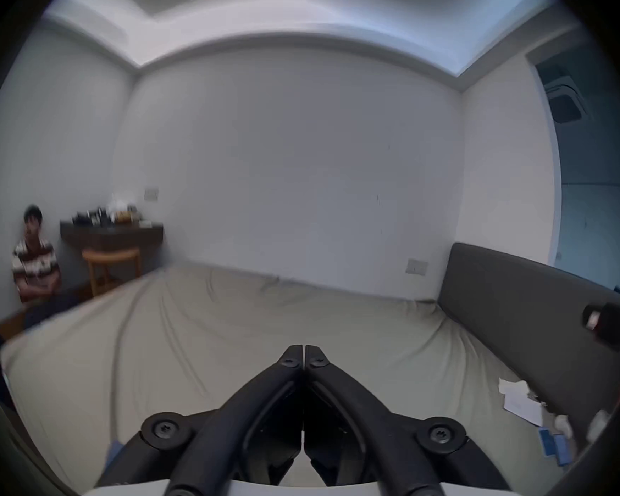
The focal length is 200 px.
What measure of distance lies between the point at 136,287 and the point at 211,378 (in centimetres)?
75.8

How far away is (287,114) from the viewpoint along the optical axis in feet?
4.039

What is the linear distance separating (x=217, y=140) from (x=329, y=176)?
2.867 ft

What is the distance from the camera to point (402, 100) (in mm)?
1185

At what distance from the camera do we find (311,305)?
1104 mm

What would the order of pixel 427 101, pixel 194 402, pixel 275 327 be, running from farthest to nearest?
pixel 427 101 → pixel 275 327 → pixel 194 402

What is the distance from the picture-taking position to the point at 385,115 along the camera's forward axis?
3.976ft

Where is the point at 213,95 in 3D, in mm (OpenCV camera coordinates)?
(-765, -1239, 1207)

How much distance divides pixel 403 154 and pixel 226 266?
4.953 feet

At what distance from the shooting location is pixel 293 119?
123.6cm

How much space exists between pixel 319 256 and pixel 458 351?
1.023 meters

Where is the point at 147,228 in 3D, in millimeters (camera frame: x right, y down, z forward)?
(-1253, -170, 1228)

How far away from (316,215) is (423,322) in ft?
3.181

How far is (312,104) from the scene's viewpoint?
1216 millimetres

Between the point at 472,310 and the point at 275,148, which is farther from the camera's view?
the point at 275,148

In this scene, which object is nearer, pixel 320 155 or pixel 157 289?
pixel 157 289

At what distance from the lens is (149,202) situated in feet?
4.404

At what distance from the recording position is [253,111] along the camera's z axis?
1230 millimetres

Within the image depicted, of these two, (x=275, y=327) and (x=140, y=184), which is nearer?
(x=275, y=327)

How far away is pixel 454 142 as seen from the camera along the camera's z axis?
3.960ft

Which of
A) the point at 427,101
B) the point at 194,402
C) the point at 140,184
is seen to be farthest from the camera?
the point at 140,184

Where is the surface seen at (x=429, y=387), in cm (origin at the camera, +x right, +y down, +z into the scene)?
(42.4, 48.2, 51.4)

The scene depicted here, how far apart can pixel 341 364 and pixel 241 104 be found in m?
1.726
